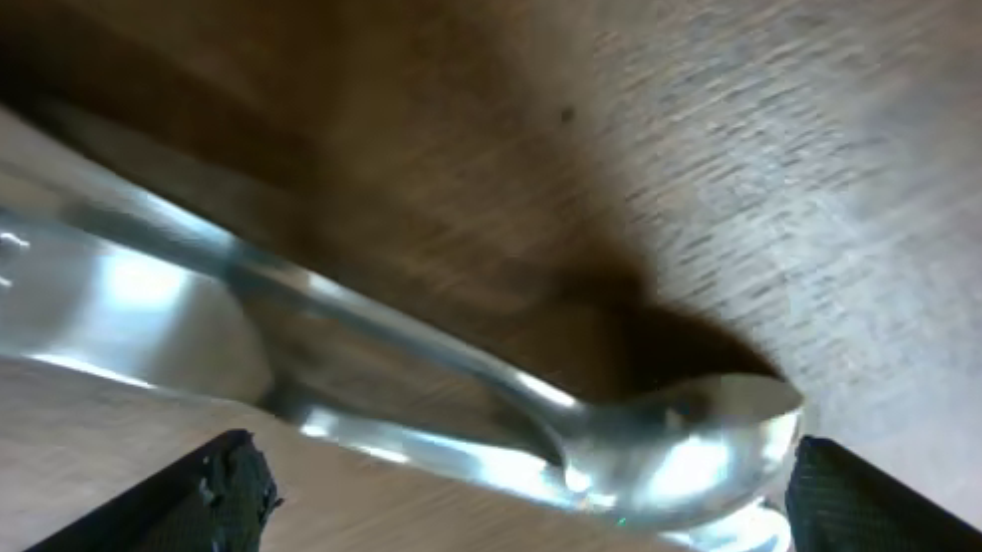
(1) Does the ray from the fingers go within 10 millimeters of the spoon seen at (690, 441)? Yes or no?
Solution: No.
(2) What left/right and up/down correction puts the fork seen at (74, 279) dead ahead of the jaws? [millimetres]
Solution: Left 58 millimeters and up 31 millimeters.
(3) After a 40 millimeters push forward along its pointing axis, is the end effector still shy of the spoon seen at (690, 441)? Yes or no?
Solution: No.
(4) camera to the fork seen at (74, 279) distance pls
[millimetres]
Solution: Approximately 83 millimeters.
